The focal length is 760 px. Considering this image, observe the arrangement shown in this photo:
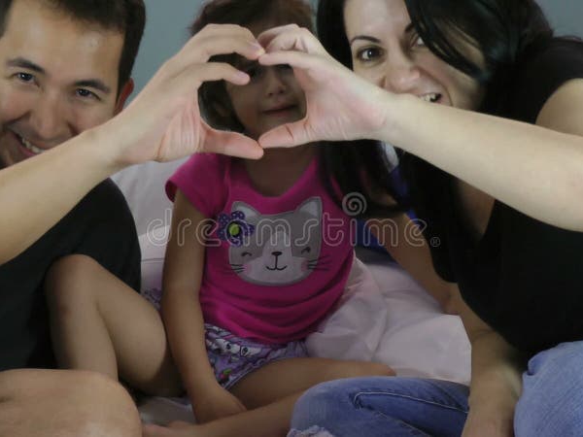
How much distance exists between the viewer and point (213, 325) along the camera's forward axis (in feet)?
4.29

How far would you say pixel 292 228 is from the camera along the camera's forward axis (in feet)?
4.35

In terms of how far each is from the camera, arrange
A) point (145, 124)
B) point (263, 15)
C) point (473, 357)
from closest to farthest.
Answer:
1. point (145, 124)
2. point (473, 357)
3. point (263, 15)

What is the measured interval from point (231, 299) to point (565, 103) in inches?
29.9

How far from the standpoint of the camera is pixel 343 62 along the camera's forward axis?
1.07 m

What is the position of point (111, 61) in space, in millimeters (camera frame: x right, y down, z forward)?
(-257, -223, 1088)

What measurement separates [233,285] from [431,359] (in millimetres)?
360

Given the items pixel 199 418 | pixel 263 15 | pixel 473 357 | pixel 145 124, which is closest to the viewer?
pixel 145 124

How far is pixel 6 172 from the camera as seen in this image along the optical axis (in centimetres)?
77

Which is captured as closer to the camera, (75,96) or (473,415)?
(473,415)

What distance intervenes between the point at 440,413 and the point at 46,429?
0.45 m

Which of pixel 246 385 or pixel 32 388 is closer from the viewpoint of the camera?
pixel 32 388

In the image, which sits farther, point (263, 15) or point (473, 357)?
point (263, 15)

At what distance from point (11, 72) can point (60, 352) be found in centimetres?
40

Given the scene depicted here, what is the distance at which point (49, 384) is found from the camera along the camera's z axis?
866 millimetres

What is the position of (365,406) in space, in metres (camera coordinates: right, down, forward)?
(0.09, 0.23, 0.92)

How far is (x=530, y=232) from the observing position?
804 mm

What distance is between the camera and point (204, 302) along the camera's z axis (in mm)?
1330

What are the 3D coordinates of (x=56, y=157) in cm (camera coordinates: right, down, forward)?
(-24, -6, 77)

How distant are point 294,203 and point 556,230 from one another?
23.7 inches

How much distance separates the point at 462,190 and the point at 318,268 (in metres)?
0.40

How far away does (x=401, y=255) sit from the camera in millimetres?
1397

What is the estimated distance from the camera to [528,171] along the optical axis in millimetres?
652
